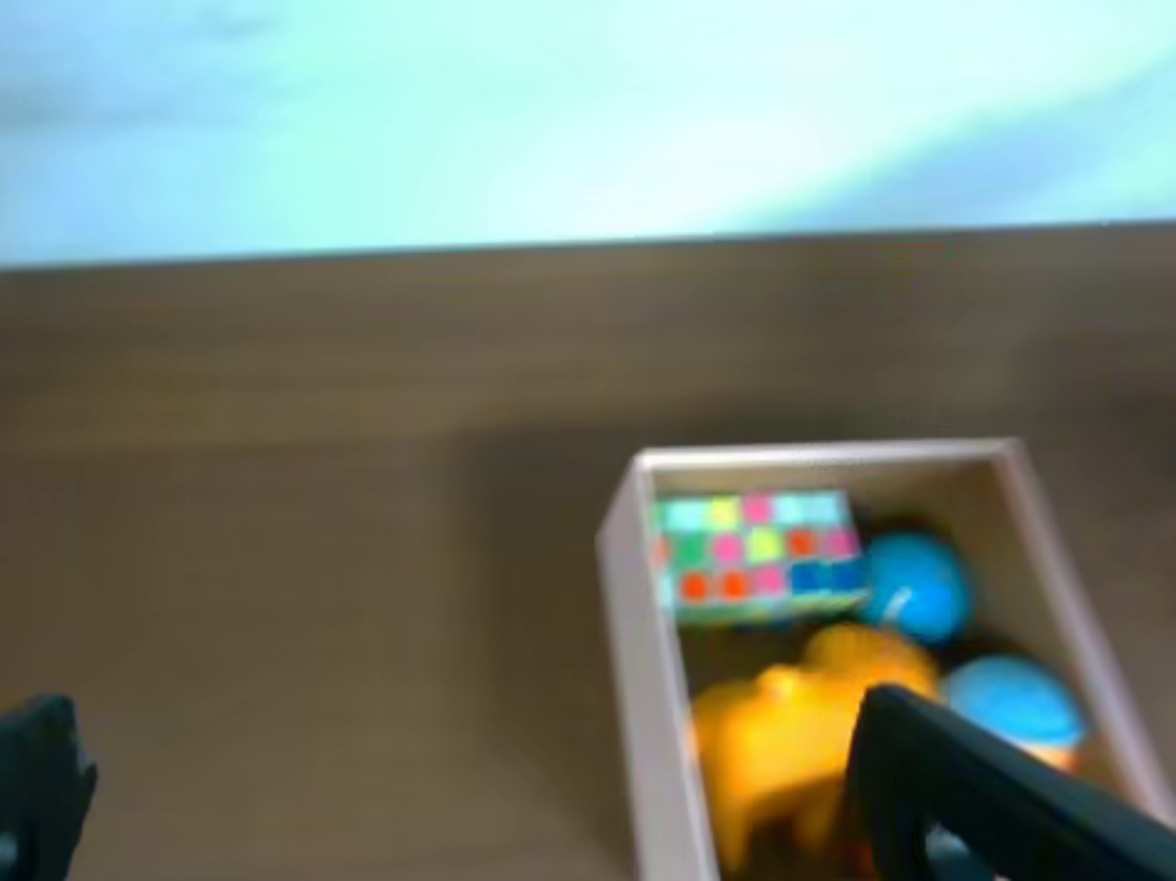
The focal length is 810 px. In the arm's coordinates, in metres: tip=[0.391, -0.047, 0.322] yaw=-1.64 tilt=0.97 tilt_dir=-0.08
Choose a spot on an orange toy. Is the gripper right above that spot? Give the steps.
Orange toy: at (776, 721)
Spot straight below the gripper: (461, 855)
Offset right in the picture ≈ 0.139 m
Offset up in the picture ≈ 0.053 m
Picture right, in the arm's axes = (cos(yaw), sin(yaw)) = (cos(-1.64), sin(-1.64)) = (-0.069, -0.998)
Picture up, in the arm's axes = (-sin(yaw), cos(yaw)) = (0.998, -0.069)
Move = offset right · picture right + offset up · picture up = 0.139 · (-0.069, -0.998) + 0.053 · (0.998, -0.069) = (0.043, -0.142) m
Goal = tip + move = (0.391, -0.047) + (0.043, -0.142) = (0.434, -0.189) m
Length of the move = √(0.043² + (-0.142)²) = 0.148 m
Lined up (within 0.02 m)? 0.148 ≥ 0.02, so no
